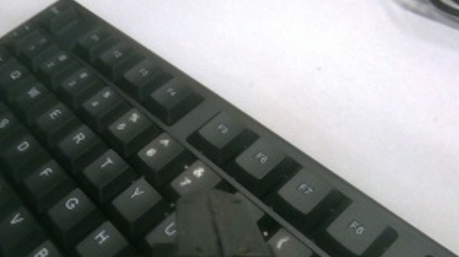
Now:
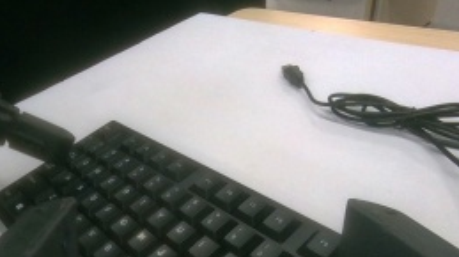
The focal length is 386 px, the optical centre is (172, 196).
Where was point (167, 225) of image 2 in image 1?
[147, 217]
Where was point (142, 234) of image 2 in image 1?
[103, 232]
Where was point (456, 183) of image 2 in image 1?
out of view
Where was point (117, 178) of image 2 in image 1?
[66, 109]
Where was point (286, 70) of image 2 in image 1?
out of view
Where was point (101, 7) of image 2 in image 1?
out of view
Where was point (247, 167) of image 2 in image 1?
[282, 94]
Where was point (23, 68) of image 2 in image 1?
out of view
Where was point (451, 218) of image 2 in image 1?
out of view
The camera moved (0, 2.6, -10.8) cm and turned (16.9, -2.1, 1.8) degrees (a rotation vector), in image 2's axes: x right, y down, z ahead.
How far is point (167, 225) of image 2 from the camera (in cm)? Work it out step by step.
Same point in image 1: (147, 217)
Lens distortion: small
Corrected for the turn = (147, 217) rotated by (-16.9, 2.1, -1.8) degrees = (163, 337)
Parallax in y = 337 - 225 = 112 px
Pixels from centre = 337 - 196 = 141 px
Depth = (focal length * move down - pixels from centre * move ahead) / parallax = (386 * 2.6 - 141 * (-10.8)) / 112 = (1003.6 - (-1522.8)) / 112 = 2526.4 / 112 = 22.6 cm
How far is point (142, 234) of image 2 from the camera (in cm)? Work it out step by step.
Same point in image 1: (103, 232)
Lens distortion: small
Corrected for the turn = (103, 232) rotated by (-16.9, 2.1, -1.8) degrees = (116, 355)
Parallax in y = 355 - 234 = 121 px
Pixels from centre = 355 - 196 = 159 px
Depth = (focal length * move down - pixels from centre * move ahead) / parallax = (386 * 2.6 - 159 * (-10.8)) / 121 = (1003.6 - (-1717.2)) / 121 = 2720.8 / 121 = 22.5 cm
